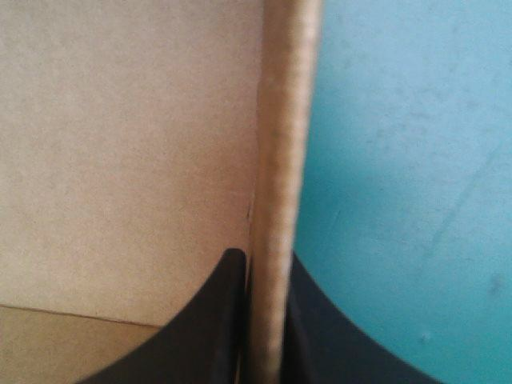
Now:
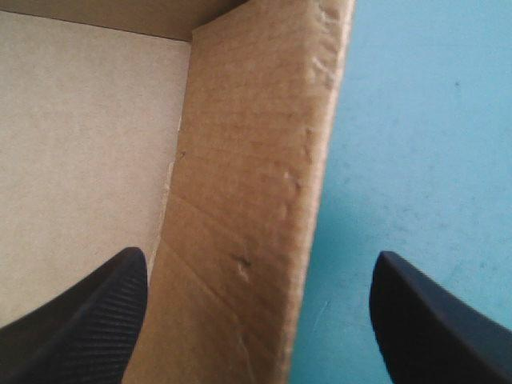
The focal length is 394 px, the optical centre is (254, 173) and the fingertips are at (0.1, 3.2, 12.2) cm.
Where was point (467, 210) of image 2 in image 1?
[504, 79]
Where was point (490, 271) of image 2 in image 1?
out of view
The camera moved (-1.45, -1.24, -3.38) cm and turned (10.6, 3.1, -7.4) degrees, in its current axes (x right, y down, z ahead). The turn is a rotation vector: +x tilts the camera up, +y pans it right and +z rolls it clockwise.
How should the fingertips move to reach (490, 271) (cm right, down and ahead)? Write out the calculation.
Same point in image 1: out of view, so can't triangulate
Estimated depth ≈ 18.9 cm
Right of the camera ≈ 11.1 cm
Down from the camera ≈ 4.6 cm
Offset = (right, down, depth) − fingertips = (11.1, 4.6, 18.9) − (0.1, 3.2, 12.2) = (11.0, 1.4, 6.7) cm
Would the fingertips close on that exact spot? no
